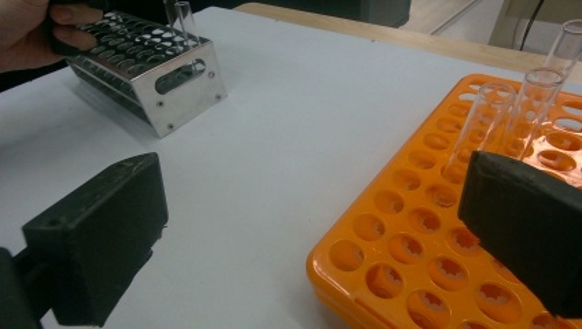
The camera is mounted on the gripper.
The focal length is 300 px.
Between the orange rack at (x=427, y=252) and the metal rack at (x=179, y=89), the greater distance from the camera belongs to the metal rack.
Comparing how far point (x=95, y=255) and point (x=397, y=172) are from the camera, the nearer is point (x=95, y=255).
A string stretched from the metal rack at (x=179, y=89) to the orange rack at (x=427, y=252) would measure 11.3 inches.
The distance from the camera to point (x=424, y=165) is 8.0 inches.
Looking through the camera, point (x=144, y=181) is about 3.0 inches away.
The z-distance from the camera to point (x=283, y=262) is 8.4 inches.
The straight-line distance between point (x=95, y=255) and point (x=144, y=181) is 0.9 inches.
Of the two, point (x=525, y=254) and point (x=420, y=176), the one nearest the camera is point (x=525, y=254).
